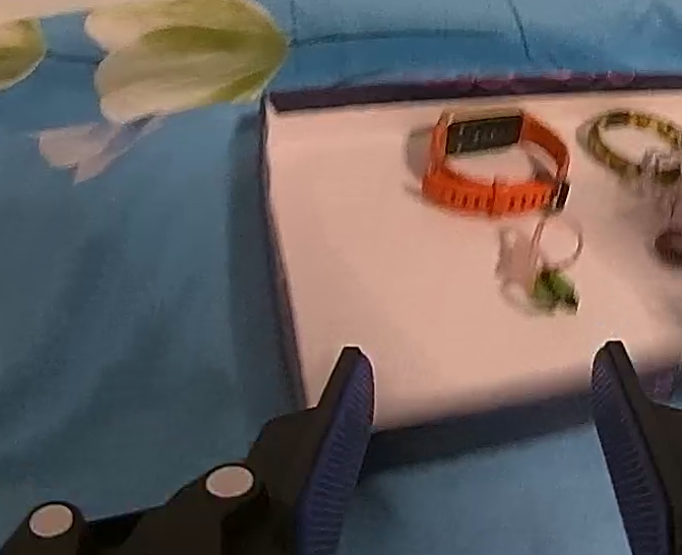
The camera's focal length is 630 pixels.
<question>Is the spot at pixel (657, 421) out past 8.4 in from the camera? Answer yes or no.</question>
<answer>no</answer>
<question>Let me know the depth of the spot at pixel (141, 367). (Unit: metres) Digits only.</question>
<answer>0.211</answer>
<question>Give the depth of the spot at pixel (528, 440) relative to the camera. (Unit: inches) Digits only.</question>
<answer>7.3</answer>
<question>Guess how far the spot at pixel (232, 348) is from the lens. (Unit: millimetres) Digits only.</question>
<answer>218</answer>
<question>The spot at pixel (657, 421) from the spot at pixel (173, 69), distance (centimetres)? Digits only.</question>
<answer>34.2</answer>
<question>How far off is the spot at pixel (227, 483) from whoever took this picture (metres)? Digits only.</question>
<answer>0.085</answer>
